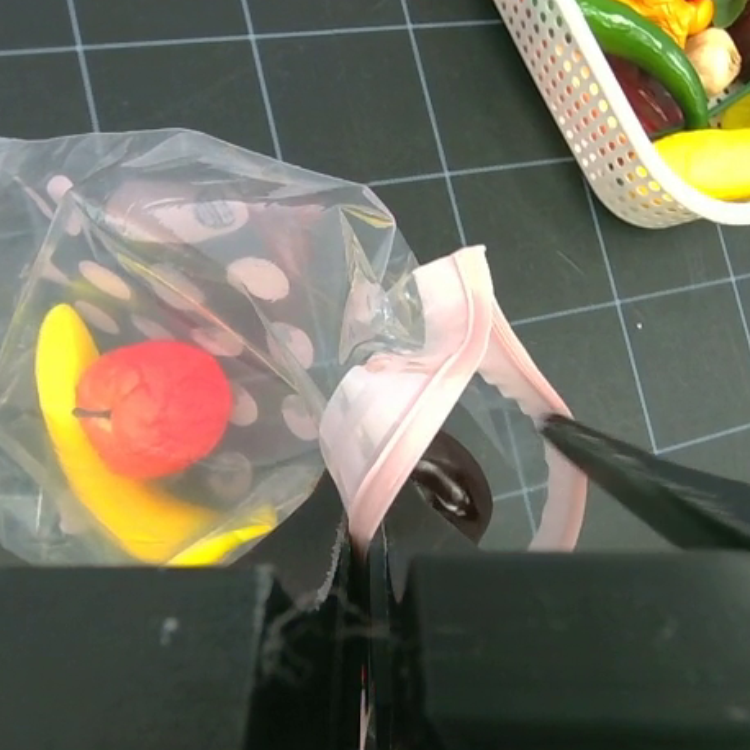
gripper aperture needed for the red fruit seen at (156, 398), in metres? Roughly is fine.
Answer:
Roughly 0.07 m.
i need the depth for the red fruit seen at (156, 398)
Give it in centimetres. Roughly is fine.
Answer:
The red fruit seen at (156, 398) sits about 30 cm away.
